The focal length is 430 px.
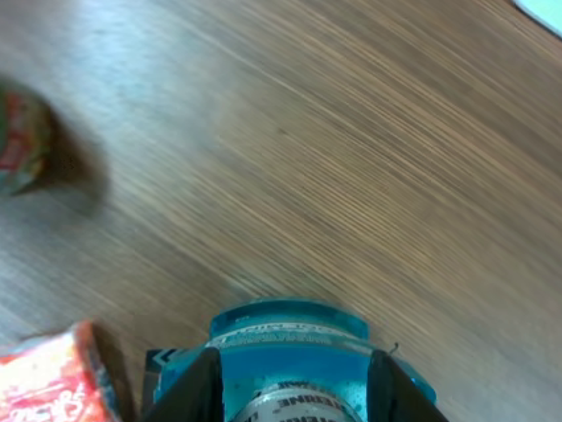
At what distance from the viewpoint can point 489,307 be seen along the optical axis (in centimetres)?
23.6

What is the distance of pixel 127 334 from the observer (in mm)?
238

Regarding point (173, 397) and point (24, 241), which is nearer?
point (173, 397)

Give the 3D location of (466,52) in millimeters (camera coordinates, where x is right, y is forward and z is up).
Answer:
(105, 239, 90)

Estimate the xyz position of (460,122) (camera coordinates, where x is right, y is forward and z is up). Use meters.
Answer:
(0.102, 0.238, 0.050)

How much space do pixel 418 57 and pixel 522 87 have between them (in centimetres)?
6.3

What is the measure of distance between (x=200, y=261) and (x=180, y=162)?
56mm

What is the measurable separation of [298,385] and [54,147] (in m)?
0.204

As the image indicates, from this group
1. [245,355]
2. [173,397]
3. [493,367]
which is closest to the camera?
[173,397]

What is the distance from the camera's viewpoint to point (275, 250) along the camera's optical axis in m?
0.238

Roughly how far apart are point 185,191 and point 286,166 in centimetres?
5.7

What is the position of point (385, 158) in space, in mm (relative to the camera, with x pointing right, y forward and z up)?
(59, 238, 30)

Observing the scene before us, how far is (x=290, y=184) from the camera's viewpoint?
23.8cm

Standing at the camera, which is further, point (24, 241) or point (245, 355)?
point (24, 241)

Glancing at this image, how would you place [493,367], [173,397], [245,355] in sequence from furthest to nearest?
[493,367], [245,355], [173,397]

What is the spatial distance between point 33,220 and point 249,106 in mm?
133

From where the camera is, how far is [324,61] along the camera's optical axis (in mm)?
239

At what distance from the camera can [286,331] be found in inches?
5.23

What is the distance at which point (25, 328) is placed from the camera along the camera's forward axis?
238 millimetres

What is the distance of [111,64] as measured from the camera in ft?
0.788

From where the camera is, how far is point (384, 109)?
23.9 cm

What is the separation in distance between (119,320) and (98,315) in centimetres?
1.2

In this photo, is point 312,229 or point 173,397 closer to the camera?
point 173,397
